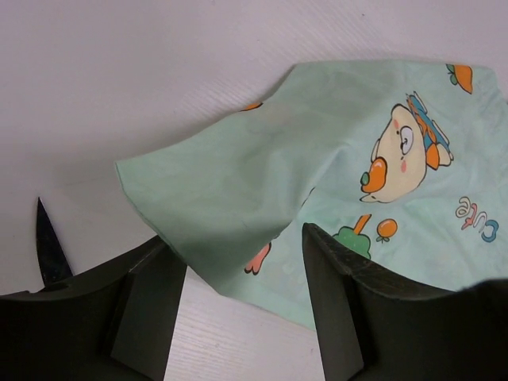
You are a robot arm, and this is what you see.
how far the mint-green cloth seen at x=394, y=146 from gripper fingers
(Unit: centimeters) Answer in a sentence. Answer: The Euclidean distance from the gripper fingertips to the mint-green cloth is 13.9cm.
